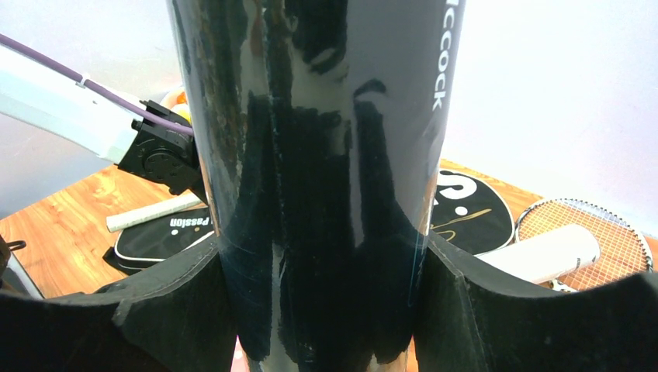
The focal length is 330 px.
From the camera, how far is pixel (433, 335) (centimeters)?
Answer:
Roughly 9.5 centimeters
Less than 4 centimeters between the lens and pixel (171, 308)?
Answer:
No
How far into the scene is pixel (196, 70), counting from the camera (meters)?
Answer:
Roughly 0.066 meters
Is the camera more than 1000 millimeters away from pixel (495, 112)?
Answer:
No
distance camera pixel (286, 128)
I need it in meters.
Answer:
Roughly 0.062 meters
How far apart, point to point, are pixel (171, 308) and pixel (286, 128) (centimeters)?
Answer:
Roughly 4.6 centimeters
